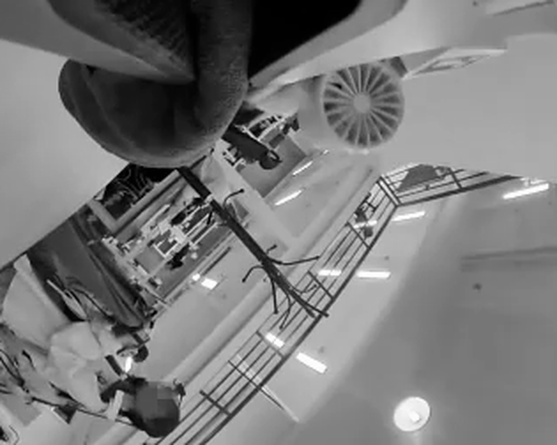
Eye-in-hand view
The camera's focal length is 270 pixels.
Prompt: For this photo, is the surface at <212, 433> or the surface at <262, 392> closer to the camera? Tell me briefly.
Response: The surface at <212, 433> is the nearer one.

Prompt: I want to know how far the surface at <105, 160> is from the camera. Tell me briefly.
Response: Depth: 0.56 m.

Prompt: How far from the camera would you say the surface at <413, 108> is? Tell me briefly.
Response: Approximately 2.37 m.

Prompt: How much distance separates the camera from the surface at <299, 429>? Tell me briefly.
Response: The depth is 3.81 m.

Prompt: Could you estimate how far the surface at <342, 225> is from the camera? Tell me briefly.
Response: Around 4.47 m.

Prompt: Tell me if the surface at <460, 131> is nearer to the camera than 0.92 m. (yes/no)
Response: No

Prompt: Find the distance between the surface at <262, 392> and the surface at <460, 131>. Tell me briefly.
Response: About 4.32 m apart.

